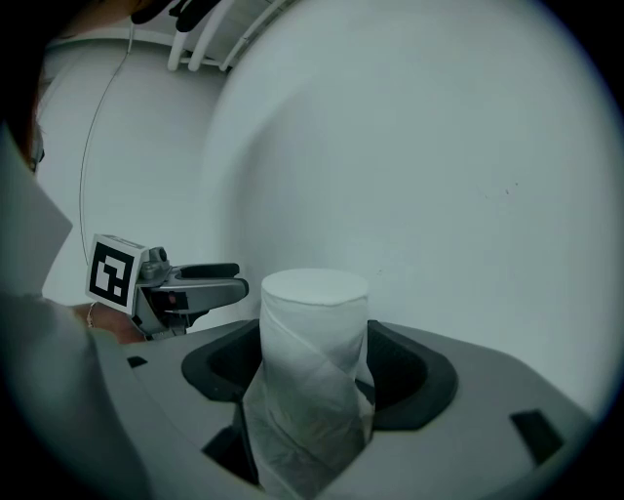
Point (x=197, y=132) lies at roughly 72.4 centimeters from the camera.
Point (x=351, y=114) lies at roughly 11.9 centimeters from the camera.
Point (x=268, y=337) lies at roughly 6.8 centimeters from the camera.
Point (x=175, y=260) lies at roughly 73.4 centimeters from the camera.
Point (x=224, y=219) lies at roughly 34.2 centimeters from the camera.
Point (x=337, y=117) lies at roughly 12.9 centimeters from the camera.
